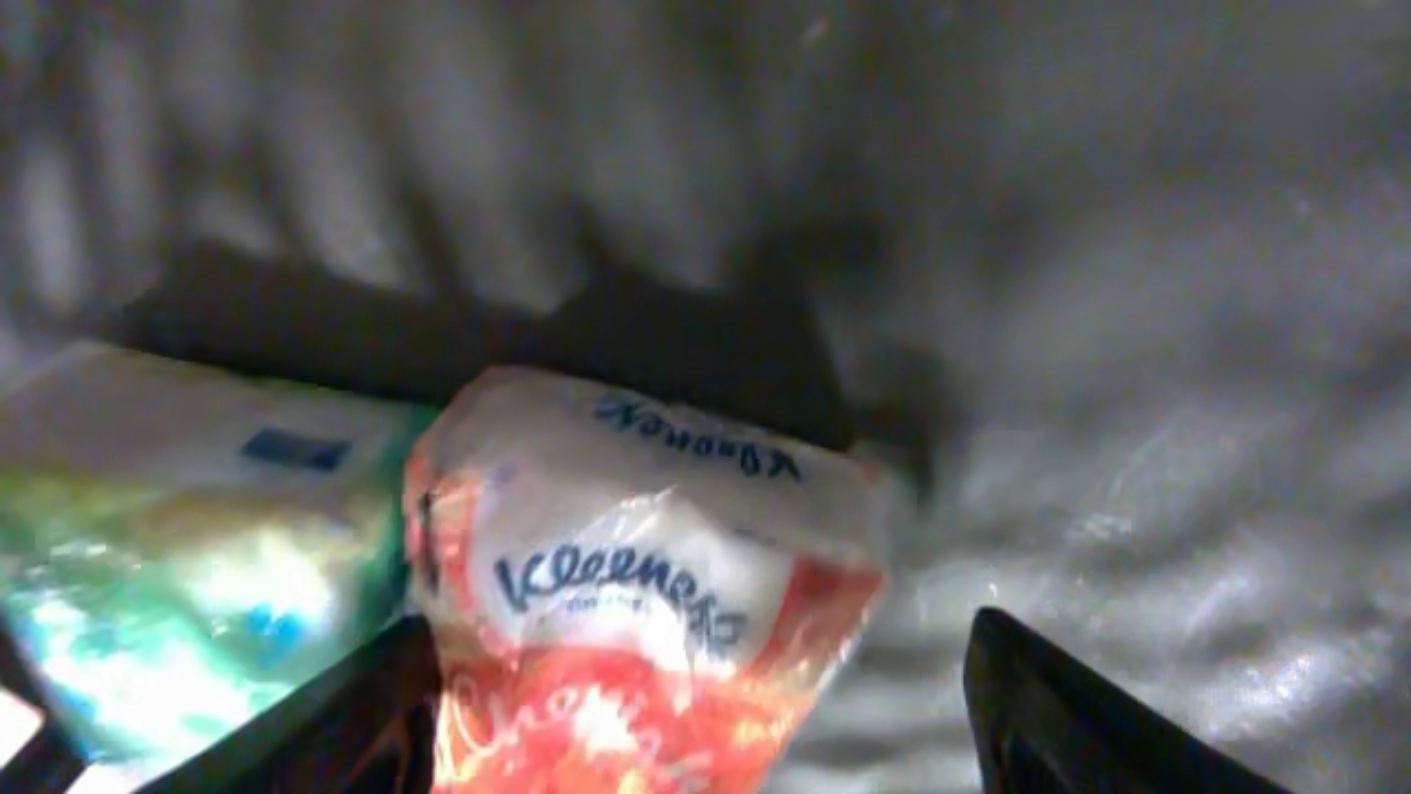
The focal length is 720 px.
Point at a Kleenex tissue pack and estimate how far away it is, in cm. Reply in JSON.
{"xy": [653, 607], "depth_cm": 7.7}
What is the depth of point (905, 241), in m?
0.079
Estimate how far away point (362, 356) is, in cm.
9.7
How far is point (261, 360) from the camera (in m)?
0.099
